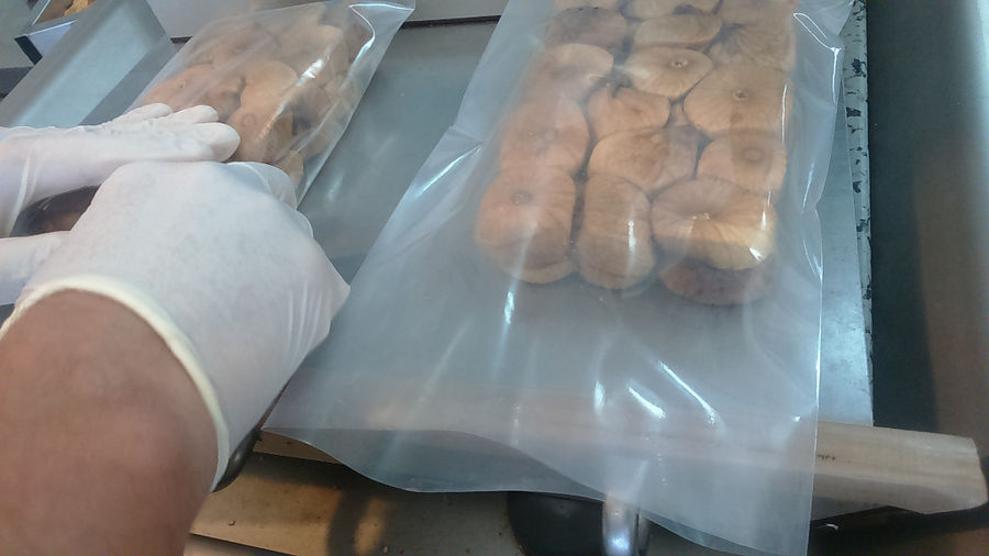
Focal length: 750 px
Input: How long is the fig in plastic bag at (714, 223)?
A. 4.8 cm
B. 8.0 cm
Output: A. 4.8 cm
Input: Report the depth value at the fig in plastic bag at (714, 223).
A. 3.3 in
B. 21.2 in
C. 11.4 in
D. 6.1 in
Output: C. 11.4 in
